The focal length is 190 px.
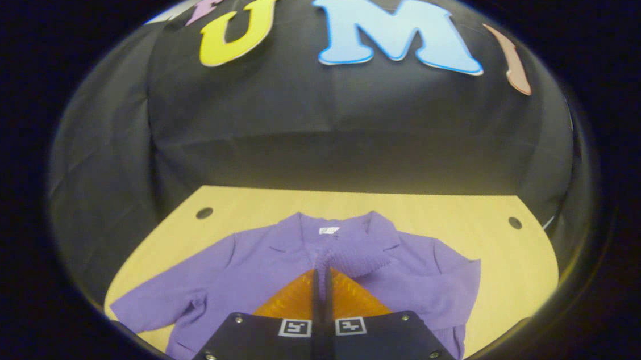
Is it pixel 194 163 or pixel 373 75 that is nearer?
pixel 373 75

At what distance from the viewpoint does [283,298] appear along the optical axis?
0.285 feet

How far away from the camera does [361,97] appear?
0.326 m

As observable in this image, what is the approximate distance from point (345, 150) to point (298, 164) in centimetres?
12.2

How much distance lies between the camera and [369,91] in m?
0.316

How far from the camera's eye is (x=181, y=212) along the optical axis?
1.339 feet

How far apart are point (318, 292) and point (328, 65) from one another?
408 millimetres

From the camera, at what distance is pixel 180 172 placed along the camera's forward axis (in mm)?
531

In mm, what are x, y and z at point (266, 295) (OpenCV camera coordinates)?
(-76, 181, 198)

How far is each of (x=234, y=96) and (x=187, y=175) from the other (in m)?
0.377

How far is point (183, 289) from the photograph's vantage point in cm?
17.8

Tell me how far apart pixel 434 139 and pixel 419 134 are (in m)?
0.037

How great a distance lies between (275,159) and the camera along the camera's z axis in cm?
44.3

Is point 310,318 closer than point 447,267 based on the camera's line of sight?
Yes

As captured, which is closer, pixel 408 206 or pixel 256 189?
pixel 408 206

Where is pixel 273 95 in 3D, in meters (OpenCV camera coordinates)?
(-0.106, -0.220, 0.364)

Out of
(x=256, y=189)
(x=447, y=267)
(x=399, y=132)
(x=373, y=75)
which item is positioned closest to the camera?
(x=447, y=267)

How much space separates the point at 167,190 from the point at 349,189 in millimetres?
714

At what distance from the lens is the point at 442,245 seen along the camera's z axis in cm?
23.1

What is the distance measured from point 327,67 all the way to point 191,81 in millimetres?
443

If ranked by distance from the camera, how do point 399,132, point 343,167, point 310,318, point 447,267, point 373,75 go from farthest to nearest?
1. point 343,167
2. point 399,132
3. point 373,75
4. point 447,267
5. point 310,318

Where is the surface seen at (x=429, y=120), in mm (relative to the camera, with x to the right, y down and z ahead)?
(225, -144, 313)

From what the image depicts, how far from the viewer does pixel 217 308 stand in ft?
0.549
